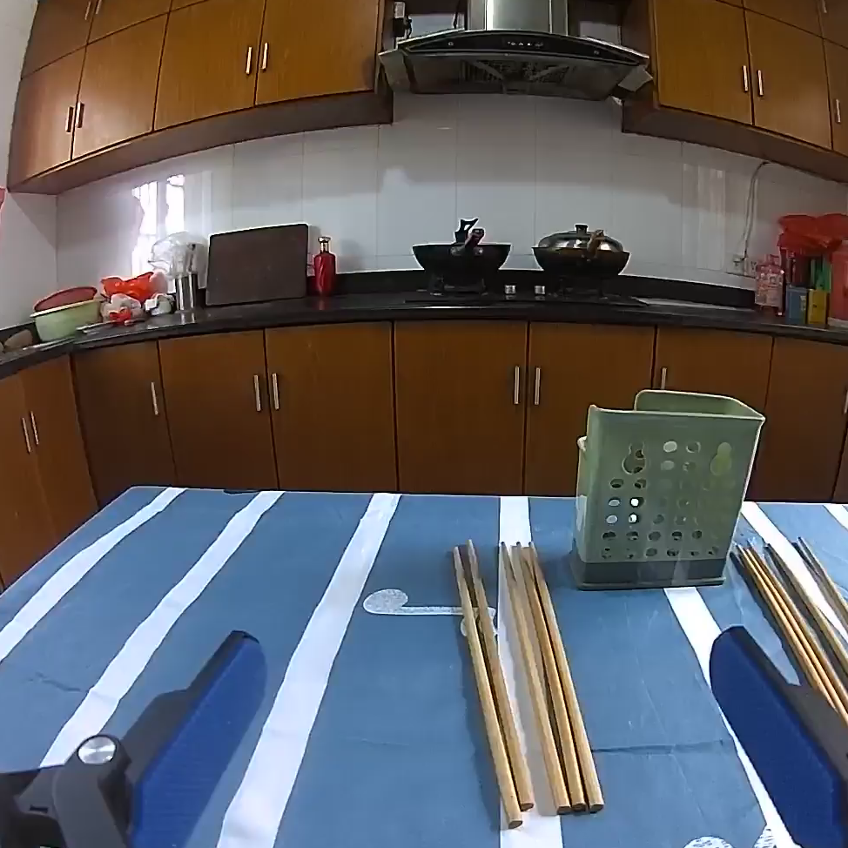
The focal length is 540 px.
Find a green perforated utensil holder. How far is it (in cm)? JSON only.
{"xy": [659, 504], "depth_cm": 38.5}
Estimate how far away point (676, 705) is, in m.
0.290
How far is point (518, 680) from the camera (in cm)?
31.5
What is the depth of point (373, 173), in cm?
175.1
